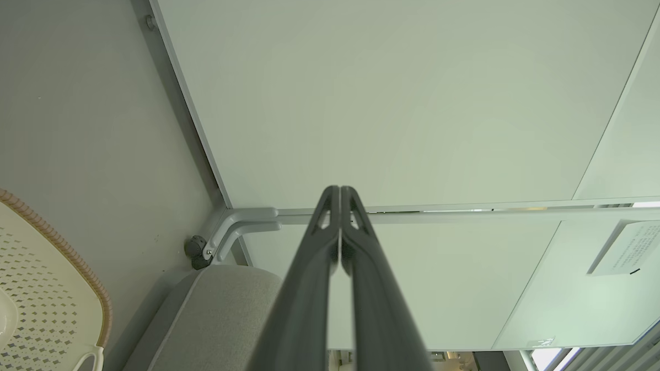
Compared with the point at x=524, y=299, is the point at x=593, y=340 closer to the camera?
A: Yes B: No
B: No
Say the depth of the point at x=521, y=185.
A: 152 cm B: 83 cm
B: 83 cm
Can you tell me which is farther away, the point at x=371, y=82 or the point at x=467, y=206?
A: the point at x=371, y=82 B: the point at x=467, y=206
B: the point at x=467, y=206
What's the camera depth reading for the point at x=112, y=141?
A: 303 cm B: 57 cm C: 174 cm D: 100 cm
B: 57 cm
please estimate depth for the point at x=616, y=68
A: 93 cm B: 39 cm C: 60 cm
C: 60 cm
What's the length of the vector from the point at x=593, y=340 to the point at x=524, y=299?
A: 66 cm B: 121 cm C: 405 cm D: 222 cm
A: 66 cm
